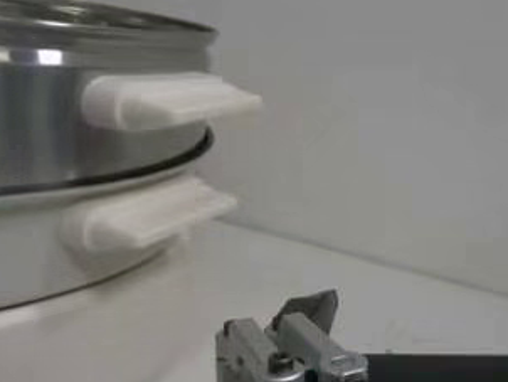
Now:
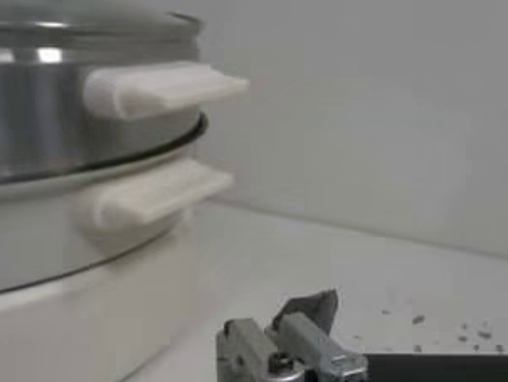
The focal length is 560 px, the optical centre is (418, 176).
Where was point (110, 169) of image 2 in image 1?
[104, 184]
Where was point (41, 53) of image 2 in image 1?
[40, 54]
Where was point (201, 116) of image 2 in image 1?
[207, 132]
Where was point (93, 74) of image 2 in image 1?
[94, 80]
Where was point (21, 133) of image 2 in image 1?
[9, 141]
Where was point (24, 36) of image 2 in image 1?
[22, 34]
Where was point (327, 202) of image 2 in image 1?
[330, 229]
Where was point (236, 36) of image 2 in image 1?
[249, 52]
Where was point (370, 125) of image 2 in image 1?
[381, 152]
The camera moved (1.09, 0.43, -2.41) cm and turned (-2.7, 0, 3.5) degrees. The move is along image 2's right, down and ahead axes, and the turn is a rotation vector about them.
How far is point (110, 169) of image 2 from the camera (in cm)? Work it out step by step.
Same point in image 1: (104, 184)
Lens distortion: small
With the camera's turn undone = (104, 184) rotated by (2.7, 0, -3.5) degrees = (104, 177)
Parallax in y = 177 - 169 = 8 px, too small to triangulate
Depth ≈ 29.1 cm
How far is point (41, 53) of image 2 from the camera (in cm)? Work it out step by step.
Same point in image 1: (40, 54)
Lens distortion: small
With the camera's turn undone = (40, 54) rotated by (2.7, 0, -3.5) degrees = (28, 50)
Parallax in x = 28 - 41 = -13 px
Pixels from centre = 28 - 418 = -390 px
Depth = (focal length * move right - pixels from centre * move ahead) / parallax = (560 * 1.09 - (-390) * (-2.41)) / (-13) = (610.4 - 939.9) / (-13) = -329.5 / (-13) = 25.3 cm
